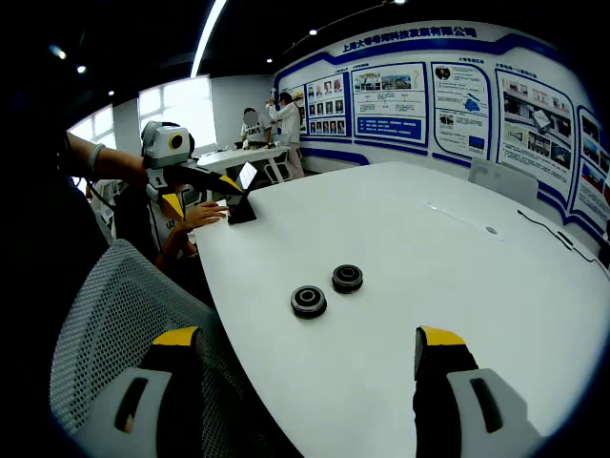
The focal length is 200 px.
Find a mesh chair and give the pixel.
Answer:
[106,316]

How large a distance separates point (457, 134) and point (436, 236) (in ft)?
6.332

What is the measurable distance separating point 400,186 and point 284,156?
1727mm

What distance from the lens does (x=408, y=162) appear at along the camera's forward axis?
2102 mm

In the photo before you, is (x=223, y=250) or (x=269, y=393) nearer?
(x=269, y=393)

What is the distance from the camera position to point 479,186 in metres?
0.727

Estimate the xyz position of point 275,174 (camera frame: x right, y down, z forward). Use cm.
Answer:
(-35.3, -67.0, 208.2)

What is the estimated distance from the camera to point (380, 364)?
0.551ft

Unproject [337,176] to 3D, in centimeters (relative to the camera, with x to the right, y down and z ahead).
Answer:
(12.2, -25.3, 81.5)

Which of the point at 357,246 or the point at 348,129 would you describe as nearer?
the point at 357,246

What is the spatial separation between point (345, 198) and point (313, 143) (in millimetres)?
3178

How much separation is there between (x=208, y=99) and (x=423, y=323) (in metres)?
4.516

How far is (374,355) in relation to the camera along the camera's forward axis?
0.589 feet

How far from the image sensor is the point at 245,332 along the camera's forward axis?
214 millimetres

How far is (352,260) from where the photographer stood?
0.325m

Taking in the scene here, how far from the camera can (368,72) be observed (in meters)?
1.898

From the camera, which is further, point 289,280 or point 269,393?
point 289,280

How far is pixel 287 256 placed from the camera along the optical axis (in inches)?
13.68
